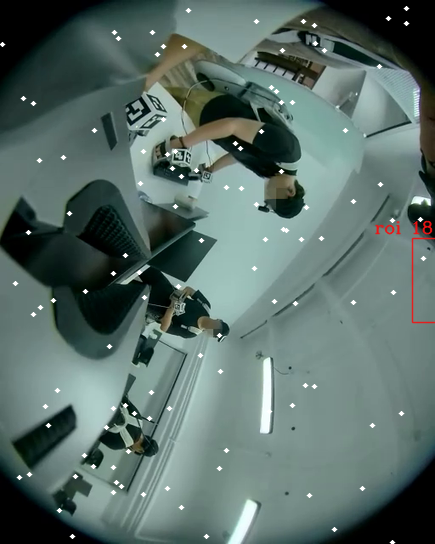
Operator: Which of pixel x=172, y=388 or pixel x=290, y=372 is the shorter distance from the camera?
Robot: Pixel x=290, y=372 is the nearer one.
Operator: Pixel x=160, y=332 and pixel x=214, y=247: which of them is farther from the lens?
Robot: Pixel x=160, y=332 is the farther one.
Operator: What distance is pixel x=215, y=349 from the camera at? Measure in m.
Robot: 3.13 m from the camera.
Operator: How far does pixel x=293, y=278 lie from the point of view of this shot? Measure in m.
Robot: The depth is 2.35 m.
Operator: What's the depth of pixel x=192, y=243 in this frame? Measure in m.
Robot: Maybe 0.87 m.
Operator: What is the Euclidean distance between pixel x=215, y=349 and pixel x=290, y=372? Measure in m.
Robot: Around 1.94 m, point to point.
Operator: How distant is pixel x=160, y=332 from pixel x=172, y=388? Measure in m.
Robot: They're about 1.35 m apart.
